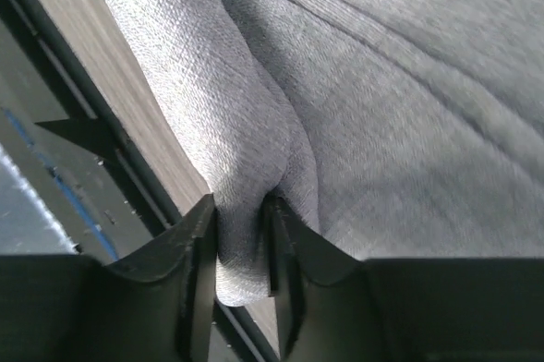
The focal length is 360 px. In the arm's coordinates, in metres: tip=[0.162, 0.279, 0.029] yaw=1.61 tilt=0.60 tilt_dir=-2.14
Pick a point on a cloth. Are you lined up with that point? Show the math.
Cloth: at (356, 77)
Going straight down, the gripper lands at: (261, 182)
Gap right in the picture: about 0.033 m
Gap up in the picture: about 0.055 m
Picture right, in the arm's axes = (cos(yaw), sin(yaw)) = (cos(1.61), sin(1.61)) = (-0.039, 0.999)
Picture up, in the arm's axes = (-sin(yaw), cos(yaw)) = (-0.999, -0.039)
Move = gap right * picture right + gap up * picture up = 0.033 * (-0.039, 0.999) + 0.055 * (-0.999, -0.039) = (-0.056, 0.031) m
Goal = tip + move = (0.162, 0.279) + (-0.056, 0.031) = (0.106, 0.310) m
Length of the move = sqrt((-0.056)^2 + 0.031^2) = 0.064 m
Lined up (within 0.02 m)? 0.064 >= 0.02, so no
